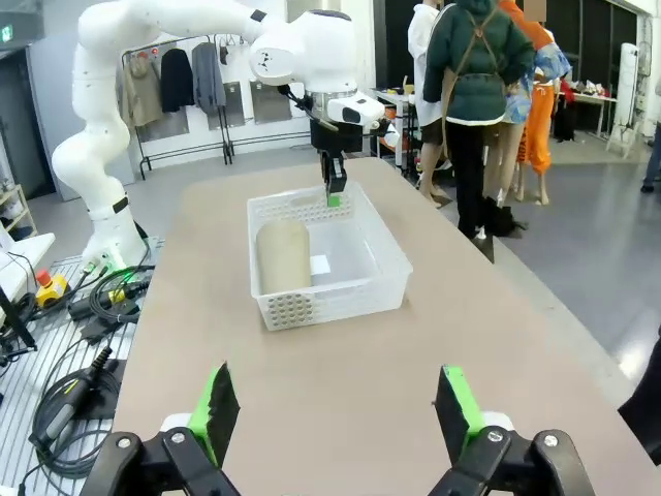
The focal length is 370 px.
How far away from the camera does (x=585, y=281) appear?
1863 mm

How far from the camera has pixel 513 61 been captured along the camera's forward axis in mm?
1630

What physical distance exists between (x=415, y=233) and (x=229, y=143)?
3.334m

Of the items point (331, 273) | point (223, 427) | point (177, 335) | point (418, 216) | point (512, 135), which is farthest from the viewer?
point (512, 135)

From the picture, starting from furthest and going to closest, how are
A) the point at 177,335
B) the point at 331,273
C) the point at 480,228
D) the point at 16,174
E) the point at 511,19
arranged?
the point at 16,174 > the point at 480,228 > the point at 511,19 > the point at 331,273 > the point at 177,335

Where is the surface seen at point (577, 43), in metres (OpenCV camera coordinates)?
(3.569, -3.183, 3.939)

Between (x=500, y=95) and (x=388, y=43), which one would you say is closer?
(x=500, y=95)

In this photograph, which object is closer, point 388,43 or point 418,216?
point 418,216

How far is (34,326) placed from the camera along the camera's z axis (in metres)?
0.725

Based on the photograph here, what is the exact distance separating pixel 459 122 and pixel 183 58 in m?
2.795

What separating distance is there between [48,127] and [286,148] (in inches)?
101.44

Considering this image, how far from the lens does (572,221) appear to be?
2441 mm

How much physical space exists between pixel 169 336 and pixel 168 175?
3.472 meters

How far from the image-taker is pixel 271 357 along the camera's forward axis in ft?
1.536

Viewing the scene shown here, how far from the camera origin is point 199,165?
3632 mm

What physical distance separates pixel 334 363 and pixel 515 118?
81.51 inches

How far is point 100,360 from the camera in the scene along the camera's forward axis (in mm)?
593

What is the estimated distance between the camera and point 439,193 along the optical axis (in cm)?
279.9

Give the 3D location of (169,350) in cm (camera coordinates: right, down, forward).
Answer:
(-22.7, 12.3, 47.9)

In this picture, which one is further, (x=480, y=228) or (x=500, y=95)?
(x=480, y=228)

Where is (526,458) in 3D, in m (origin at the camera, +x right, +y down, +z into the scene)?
(0.051, 0.051, 0.080)

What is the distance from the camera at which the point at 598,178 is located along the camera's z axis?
3.184m

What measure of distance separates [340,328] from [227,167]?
10.920 ft
